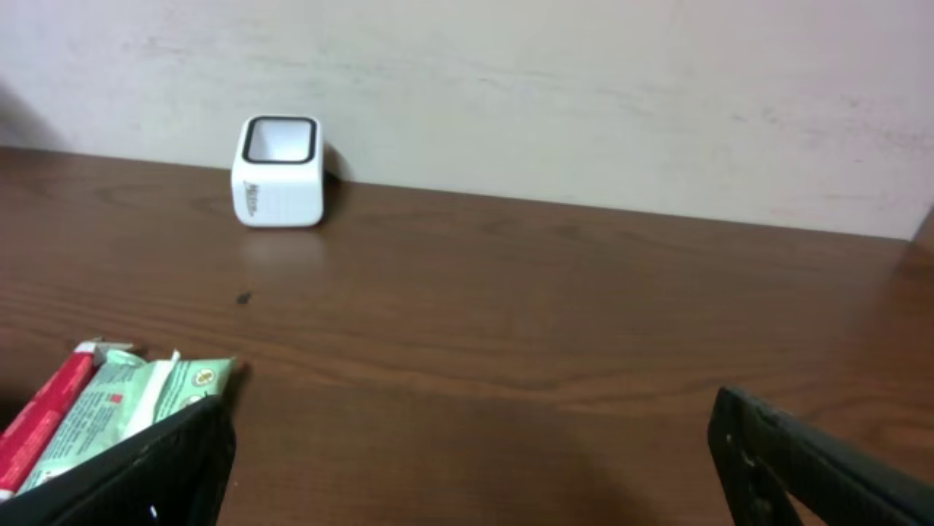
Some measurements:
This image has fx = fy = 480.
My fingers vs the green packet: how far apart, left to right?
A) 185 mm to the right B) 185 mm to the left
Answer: B)
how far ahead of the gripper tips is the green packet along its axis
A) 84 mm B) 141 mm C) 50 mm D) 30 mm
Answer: B)
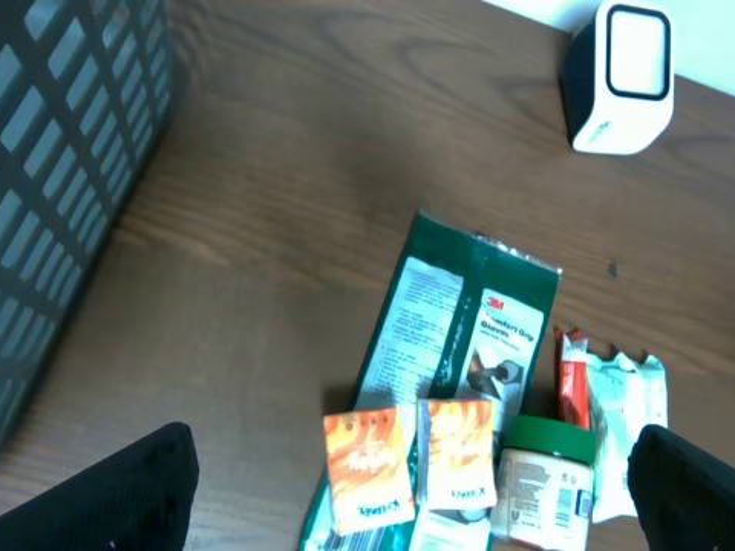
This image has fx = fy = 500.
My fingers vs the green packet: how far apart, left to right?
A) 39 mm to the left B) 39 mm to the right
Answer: B)
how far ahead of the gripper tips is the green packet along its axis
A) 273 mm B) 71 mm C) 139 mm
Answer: A)
